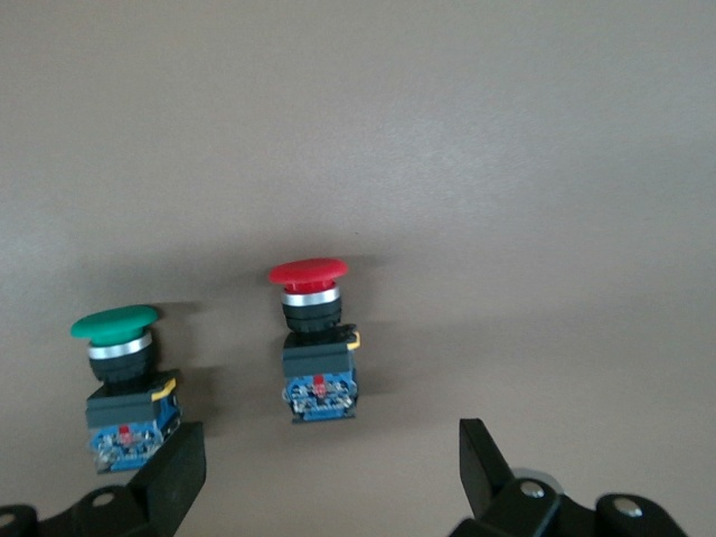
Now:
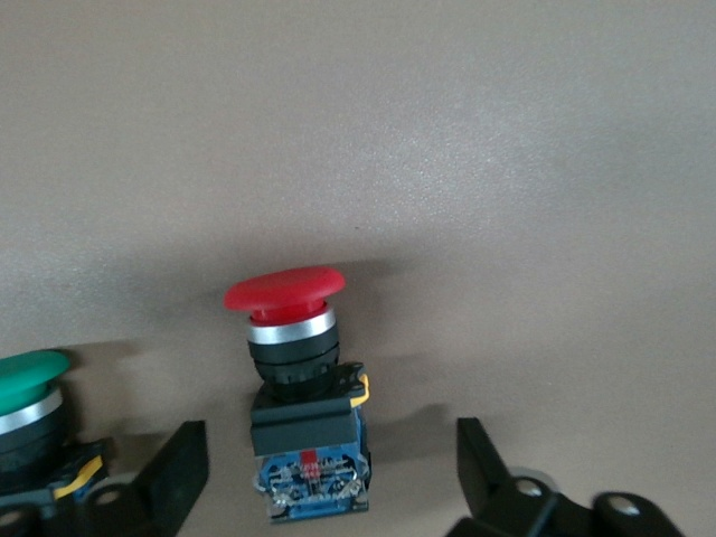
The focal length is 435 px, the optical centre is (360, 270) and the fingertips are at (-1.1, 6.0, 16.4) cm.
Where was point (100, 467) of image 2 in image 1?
[174, 386]
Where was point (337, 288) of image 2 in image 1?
[343, 272]
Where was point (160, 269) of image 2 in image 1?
[220, 253]
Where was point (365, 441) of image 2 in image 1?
[355, 375]
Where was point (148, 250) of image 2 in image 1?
[211, 240]
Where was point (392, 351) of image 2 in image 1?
[376, 318]
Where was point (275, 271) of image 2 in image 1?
[301, 259]
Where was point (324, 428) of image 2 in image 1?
[329, 362]
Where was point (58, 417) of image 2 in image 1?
[150, 350]
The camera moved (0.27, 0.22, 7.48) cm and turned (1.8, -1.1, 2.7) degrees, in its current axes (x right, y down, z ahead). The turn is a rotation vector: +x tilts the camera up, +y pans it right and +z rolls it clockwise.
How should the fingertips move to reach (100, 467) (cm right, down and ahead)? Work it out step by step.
Match in image 1: (174, 386)
Lens distortion: small
Corrected for the turn = (174, 386) rotated by (-1.8, 1.1, -2.7) degrees = (188, 408)
Disparity in x = 188 - 100 = 88 px
Pixels from centre = 188 - 360 = -172 px
Depth = (focal length × move right - pixels from centre × move ahead) / disparity = (435 × 0.27 - (-172) × 7.48) / 88 = (117.45 - (-1286.56)) / 88 = 1404.01 / 88 = 16.0 cm
Right of the camera = (x - centre x) × depth / focal length = (100 - 360) × 16.0 / 435 = -9.6 cm
Down from the camera = (y - centre y) × depth / focal length = (467 - 270) × 16.0 / 435 = 7.2 cm
Offset = (right, down, depth) - fingertips = (-9.6, 7.2, 16.0) - (-1.1, 6.0, 16.4) = (-8.5, 1.2, -0.4) cm
Is that point where the fingertips would close? no
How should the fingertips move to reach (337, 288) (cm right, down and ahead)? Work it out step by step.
Match in image 1: (343, 272)
Lens distortion: small, but there's too little parallax to triangulate reliably
Depth ≈ 14.4 cm
Right of the camera = (x - centre x) × depth / focal length = (337 - 360) × 14.4 / 435 = -0.8 cm
Down from the camera = (y - centre y) × depth / focal length = (288 - 270) × 14.4 / 435 = 0.6 cm
Offset = (right, down, depth) - fingertips = (-0.8, 0.6, 14.4) - (-1.1, 6.0, 16.4) = (0.3, -5.4, -2.0) cm
Is that point where the fingertips would close? no
